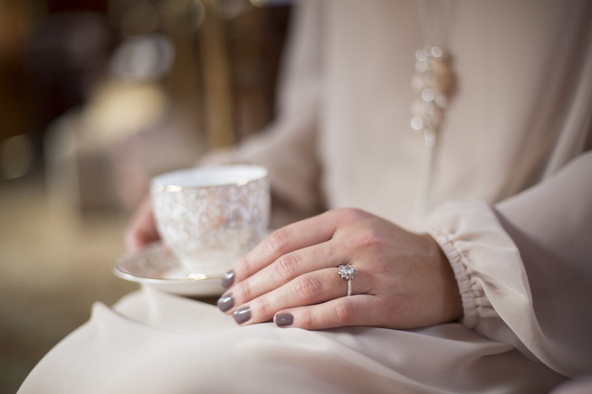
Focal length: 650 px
> What depth would a depth sensor at the camera report for the saucer in inches?
The camera is 18.6 in from the saucer.
> What distance is there between the saucer at 165,272 and the elastic cuff at 459,277 in inches?
roughly 8.3 in
> Does the white teacup at 211,214 surpass 4.3 in in width? Yes or no?
no
> What's the range from the camera to the elastic cuff in inches?
15.4 in, roughly.
